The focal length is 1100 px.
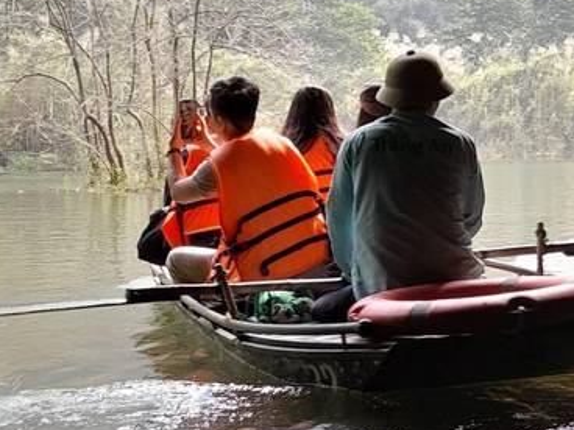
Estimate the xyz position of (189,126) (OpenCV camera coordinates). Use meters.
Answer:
(-0.59, -0.54, 6.83)

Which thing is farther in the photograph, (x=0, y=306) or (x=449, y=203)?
(x=0, y=306)

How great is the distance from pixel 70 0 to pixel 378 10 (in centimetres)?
3066

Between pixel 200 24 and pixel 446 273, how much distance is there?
20.7m

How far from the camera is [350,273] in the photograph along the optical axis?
449 cm

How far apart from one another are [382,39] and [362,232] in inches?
1724

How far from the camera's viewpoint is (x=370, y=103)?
5114 millimetres

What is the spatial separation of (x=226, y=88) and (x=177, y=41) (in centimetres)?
1508

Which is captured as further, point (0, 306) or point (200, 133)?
point (200, 133)

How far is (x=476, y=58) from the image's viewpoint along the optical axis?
49.8 m

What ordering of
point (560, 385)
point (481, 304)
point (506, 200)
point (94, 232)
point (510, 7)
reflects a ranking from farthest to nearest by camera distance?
1. point (510, 7)
2. point (506, 200)
3. point (94, 232)
4. point (560, 385)
5. point (481, 304)

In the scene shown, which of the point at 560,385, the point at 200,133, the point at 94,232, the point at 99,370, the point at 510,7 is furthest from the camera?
the point at 510,7

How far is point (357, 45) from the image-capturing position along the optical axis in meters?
45.4

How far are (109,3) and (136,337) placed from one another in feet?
60.0

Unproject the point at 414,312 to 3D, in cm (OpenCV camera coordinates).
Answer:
(44, 34, 379)

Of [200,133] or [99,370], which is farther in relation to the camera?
[200,133]

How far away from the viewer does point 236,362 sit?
5.09 metres

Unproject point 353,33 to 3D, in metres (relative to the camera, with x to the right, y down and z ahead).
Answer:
(2.72, -7.38, 45.25)

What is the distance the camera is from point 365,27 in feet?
150

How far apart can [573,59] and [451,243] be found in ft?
129

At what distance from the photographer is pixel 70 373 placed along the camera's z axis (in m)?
5.48

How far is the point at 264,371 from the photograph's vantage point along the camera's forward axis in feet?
15.8

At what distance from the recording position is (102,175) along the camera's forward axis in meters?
22.2
